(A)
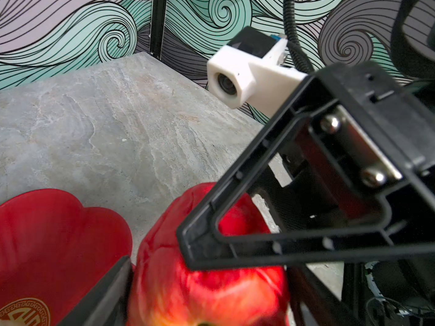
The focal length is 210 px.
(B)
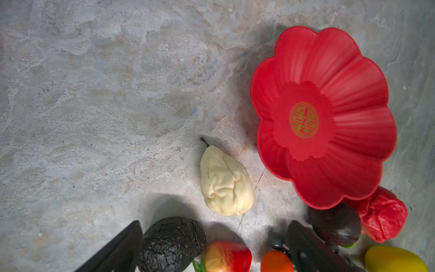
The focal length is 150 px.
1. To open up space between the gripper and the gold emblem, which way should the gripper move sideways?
left
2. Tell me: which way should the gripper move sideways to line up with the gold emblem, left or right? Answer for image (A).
left
